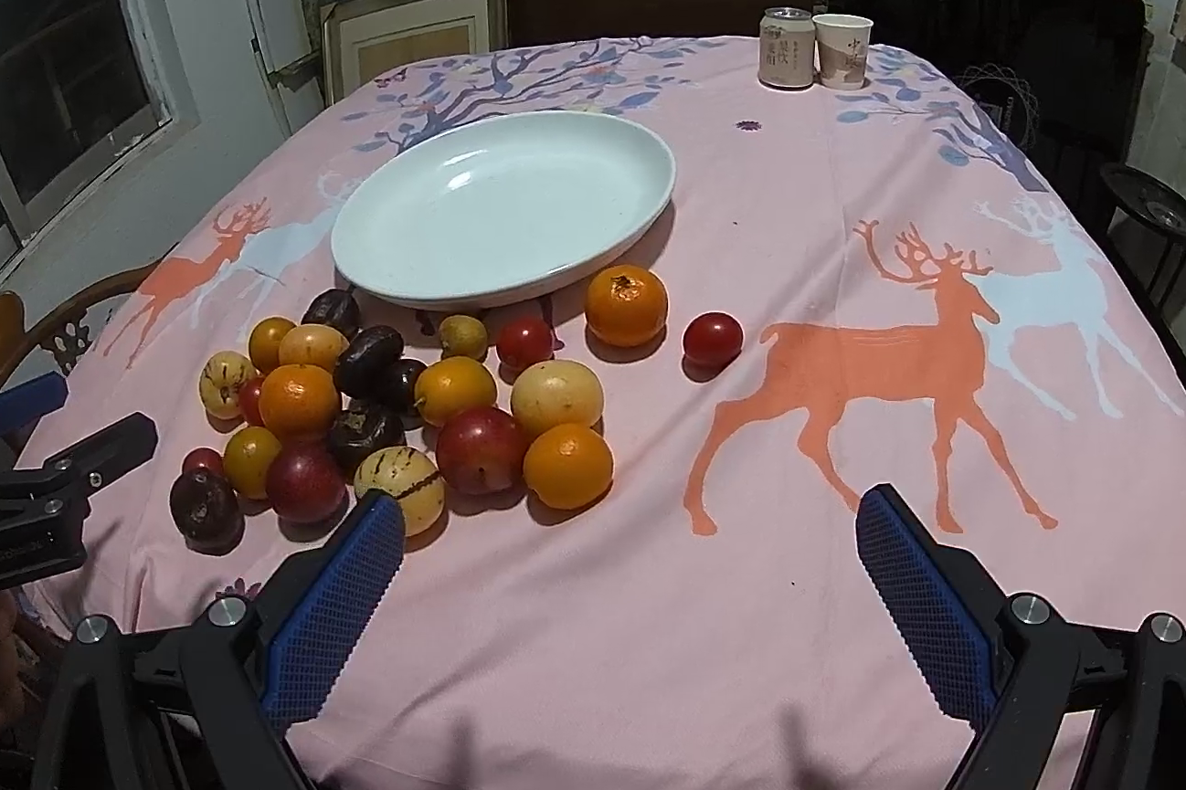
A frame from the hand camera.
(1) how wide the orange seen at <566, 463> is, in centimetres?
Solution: 3.6 cm.
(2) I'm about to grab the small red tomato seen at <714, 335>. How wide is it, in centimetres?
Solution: 3.0 cm.
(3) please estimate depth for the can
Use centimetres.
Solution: 56.7 cm.
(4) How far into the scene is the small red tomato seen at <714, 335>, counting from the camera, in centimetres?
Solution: 28.0 cm.
